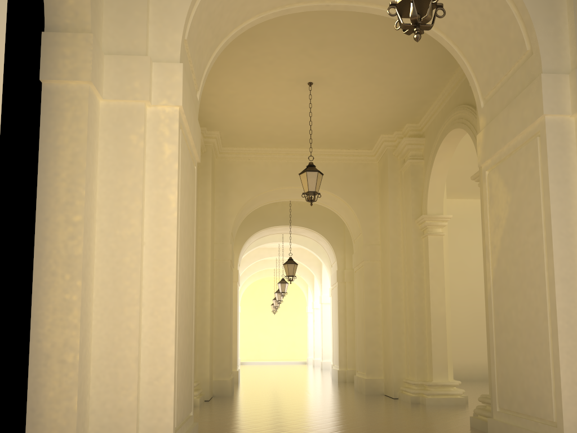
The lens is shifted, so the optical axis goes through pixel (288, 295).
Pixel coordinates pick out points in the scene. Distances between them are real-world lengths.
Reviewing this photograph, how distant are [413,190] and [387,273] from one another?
2.17m

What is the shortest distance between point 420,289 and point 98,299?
8.62 meters

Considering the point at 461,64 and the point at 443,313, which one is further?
the point at 443,313

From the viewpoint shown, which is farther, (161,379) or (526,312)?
(526,312)

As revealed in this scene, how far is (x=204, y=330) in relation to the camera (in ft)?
39.1

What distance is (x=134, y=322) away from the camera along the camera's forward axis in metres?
4.37

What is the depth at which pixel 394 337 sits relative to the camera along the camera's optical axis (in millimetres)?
12172

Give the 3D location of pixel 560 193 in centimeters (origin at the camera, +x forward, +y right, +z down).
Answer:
(484, 267, -100)

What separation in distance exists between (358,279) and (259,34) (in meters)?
7.36

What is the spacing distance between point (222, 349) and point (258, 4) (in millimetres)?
8612

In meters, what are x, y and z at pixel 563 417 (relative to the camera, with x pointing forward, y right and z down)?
(4.61, 2.57, 1.14)

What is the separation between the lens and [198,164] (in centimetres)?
1190

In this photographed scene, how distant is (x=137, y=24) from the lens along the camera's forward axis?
464 centimetres

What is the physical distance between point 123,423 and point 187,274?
1.71m

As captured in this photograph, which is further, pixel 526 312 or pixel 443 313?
pixel 443 313

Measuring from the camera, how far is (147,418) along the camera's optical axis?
439cm

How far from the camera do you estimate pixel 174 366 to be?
4479mm

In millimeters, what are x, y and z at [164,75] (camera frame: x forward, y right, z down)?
(4679, -1178, -2080)

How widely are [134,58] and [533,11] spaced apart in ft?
13.1

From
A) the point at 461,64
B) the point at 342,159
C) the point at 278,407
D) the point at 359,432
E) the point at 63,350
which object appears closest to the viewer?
the point at 63,350

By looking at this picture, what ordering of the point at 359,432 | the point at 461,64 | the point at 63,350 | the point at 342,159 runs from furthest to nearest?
the point at 342,159, the point at 359,432, the point at 461,64, the point at 63,350

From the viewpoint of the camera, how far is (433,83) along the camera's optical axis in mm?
10047

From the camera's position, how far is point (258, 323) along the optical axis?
39.6 meters
